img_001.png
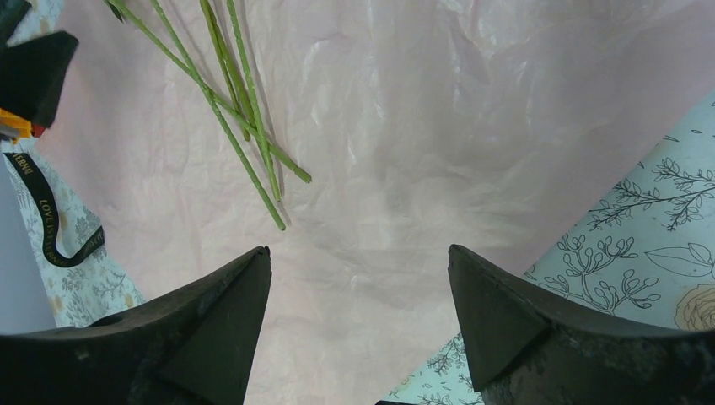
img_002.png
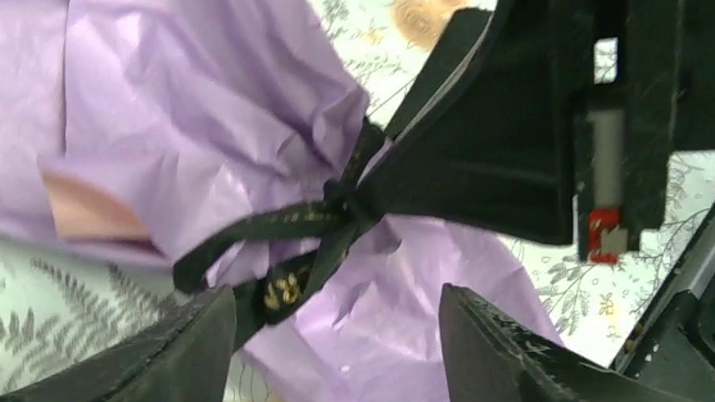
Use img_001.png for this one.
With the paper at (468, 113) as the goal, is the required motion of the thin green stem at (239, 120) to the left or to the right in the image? right
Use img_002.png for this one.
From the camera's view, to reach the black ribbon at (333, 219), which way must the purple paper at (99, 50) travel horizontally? right
